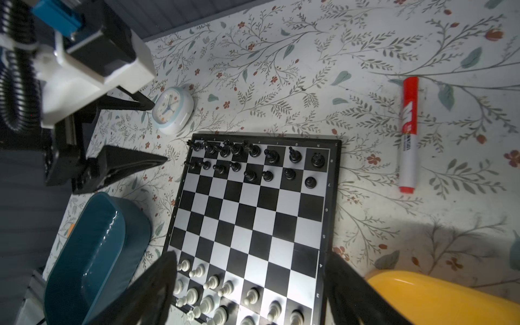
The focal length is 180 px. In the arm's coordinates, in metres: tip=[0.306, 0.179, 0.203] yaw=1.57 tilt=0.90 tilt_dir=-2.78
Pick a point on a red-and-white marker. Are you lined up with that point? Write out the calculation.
Red-and-white marker: at (410, 85)
Spot straight below the gripper: (303, 241)
Gap right in the image ≈ 0.159 m
Gap up in the image ≈ 0.180 m
Image right, in the arm's axes = (cos(yaw), sin(yaw)) = (cos(1.57), sin(1.57)) = (0.001, 1.000)
Image up, in the arm's axes = (-sin(yaw), cos(yaw)) = (-1.000, 0.001)
Move = gap right × image right + gap up × image up = 0.159 × (0.001, 1.000) + 0.180 × (-1.000, 0.001) = (-0.180, 0.159) m
Goal = tip + move = (0.306, 0.179) + (-0.180, 0.159) = (0.126, 0.338) m
Distance to move = √((-0.180)² + 0.159²) = 0.240 m
Lined up (within 0.02 m)? 0.240 ≥ 0.02, so no
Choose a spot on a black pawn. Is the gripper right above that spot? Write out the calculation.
Black pawn: at (309, 181)
Spot straight below the gripper: (303, 241)
Gap right in the image ≈ 0.019 m
Gap up in the image ≈ 0.071 m
Image right, in the arm's axes = (cos(yaw), sin(yaw)) = (cos(1.57), sin(1.57)) = (0.001, 1.000)
Image up, in the arm's axes = (-sin(yaw), cos(yaw)) = (-1.000, 0.001)
Move = gap right × image right + gap up × image up = 0.019 × (0.001, 1.000) + 0.071 × (-1.000, 0.001) = (-0.071, 0.019) m
Goal = tip + move = (0.306, 0.179) + (-0.071, 0.019) = (0.235, 0.198) m
Distance to move = √((-0.071)² + 0.019²) = 0.073 m
Lined up (within 0.02 m)? 0.073 ≥ 0.02, so no
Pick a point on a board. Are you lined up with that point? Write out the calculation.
Board: at (253, 229)
Spot straight below the gripper: (303, 241)
Gap right in the image ≈ -0.072 m
Gap up in the image ≈ 0.015 m
Image right, in the arm's axes = (cos(yaw), sin(yaw)) = (cos(1.57), sin(1.57)) = (0.001, 1.000)
Image up, in the arm's axes = (-sin(yaw), cos(yaw)) = (-1.000, 0.001)
Move = gap right × image right + gap up × image up = -0.072 × (0.001, 1.000) + 0.015 × (-1.000, 0.001) = (-0.015, -0.072) m
Goal = tip + move = (0.306, 0.179) + (-0.015, -0.072) = (0.291, 0.107) m
Distance to move = √((-0.015)² + (-0.072)²) = 0.074 m
Lined up (within 0.02 m)? 0.074 ≥ 0.02, so no
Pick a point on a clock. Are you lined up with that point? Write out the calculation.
Clock: at (172, 110)
Spot straight below the gripper: (303, 241)
Gap right in the image ≈ -0.257 m
Gap up in the image ≈ 0.252 m
Image right, in the arm's axes = (cos(yaw), sin(yaw)) = (cos(1.57), sin(1.57)) = (0.001, 1.000)
Image up, in the arm's axes = (-sin(yaw), cos(yaw)) = (-1.000, 0.001)
Move = gap right × image right + gap up × image up = -0.257 × (0.001, 1.000) + 0.252 × (-1.000, 0.001) = (-0.252, -0.257) m
Goal = tip + move = (0.306, 0.179) + (-0.252, -0.257) = (0.054, -0.078) m
Distance to move = √((-0.252)² + (-0.257)²) = 0.360 m
Lined up (within 0.02 m)? 0.360 ≥ 0.02, so no
